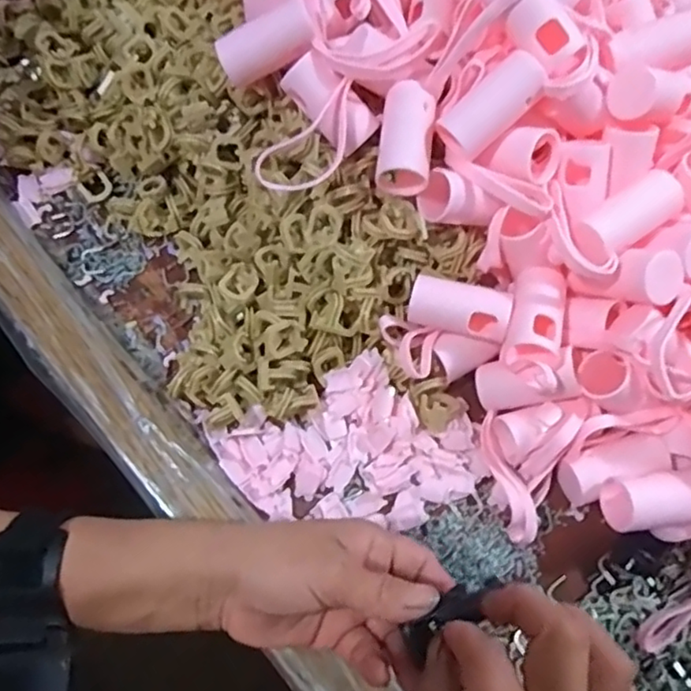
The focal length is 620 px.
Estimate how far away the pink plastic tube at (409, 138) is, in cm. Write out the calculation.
Edges: (414, 80), (399, 195)
Real size ≈ 7.1 cm
Apparent size = √((414 − 399)² + (195 − 80)²) = 116 px
Depth = focal length × real size ÷ apparent size = 620 × 7.1 ÷ 116 = 37.9 cm
